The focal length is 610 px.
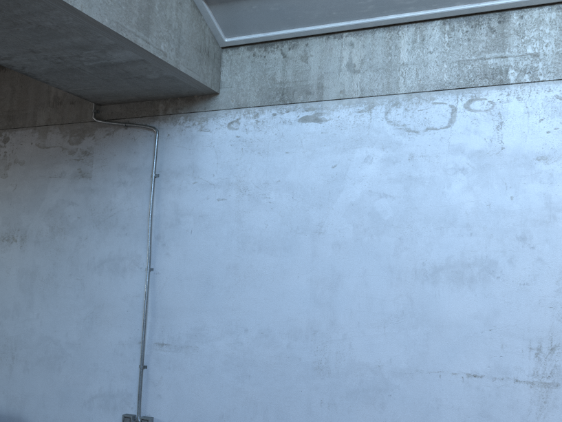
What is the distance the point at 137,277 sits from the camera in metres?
4.56

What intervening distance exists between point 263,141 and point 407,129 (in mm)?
1012

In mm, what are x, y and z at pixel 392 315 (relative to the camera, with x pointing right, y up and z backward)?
(688, -645, -3759)

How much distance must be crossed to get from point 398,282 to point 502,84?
1.36 meters

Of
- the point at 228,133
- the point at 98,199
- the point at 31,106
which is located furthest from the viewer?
the point at 31,106

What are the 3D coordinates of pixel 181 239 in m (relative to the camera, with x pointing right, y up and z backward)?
(-0.72, -0.20, -4.44)

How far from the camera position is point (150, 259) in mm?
4527

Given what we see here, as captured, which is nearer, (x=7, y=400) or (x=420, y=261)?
(x=420, y=261)

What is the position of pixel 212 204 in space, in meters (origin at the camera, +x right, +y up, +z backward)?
(-0.49, 0.05, -4.37)

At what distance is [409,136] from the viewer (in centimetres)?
385

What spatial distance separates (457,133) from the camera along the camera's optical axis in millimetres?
3730

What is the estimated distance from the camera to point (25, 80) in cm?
527

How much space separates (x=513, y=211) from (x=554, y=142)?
46 cm

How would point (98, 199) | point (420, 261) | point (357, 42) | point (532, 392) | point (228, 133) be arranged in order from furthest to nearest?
point (98, 199)
point (228, 133)
point (357, 42)
point (420, 261)
point (532, 392)

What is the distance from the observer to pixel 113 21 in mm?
3387

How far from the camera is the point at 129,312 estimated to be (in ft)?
14.9

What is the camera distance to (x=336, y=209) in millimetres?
3987

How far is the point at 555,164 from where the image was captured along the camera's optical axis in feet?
11.4

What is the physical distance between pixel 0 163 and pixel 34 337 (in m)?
1.53

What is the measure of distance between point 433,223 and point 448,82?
887 millimetres

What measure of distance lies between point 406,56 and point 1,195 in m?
3.55

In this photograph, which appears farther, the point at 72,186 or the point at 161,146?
the point at 72,186

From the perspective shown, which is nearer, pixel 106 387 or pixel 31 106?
pixel 106 387
